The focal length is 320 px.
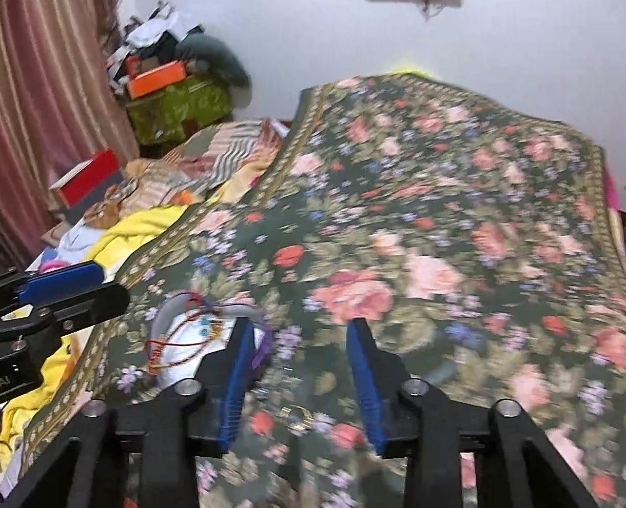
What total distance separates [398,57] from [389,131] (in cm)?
87.0

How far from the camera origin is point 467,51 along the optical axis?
1.013m

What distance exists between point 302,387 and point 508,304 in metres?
0.185

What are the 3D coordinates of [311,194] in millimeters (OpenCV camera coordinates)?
(-3, -98, 511)

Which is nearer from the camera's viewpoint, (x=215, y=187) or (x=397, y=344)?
(x=397, y=344)

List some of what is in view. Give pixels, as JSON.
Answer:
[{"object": "gold ring", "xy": [298, 416]}]

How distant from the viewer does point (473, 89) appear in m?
1.122

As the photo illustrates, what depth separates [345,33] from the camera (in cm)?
117.5

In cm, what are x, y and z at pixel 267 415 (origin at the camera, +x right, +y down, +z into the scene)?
(-3.3, 12.0, 21.3)

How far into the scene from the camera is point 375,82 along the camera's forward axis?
0.642m

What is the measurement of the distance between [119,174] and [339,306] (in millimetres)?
1106

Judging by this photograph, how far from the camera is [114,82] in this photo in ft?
4.226

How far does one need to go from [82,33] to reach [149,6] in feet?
1.606

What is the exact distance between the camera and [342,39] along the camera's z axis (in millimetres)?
1199

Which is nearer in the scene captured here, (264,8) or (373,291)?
(373,291)

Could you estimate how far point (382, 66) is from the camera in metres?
1.229

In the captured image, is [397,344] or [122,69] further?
[122,69]

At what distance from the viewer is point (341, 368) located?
8.84 inches
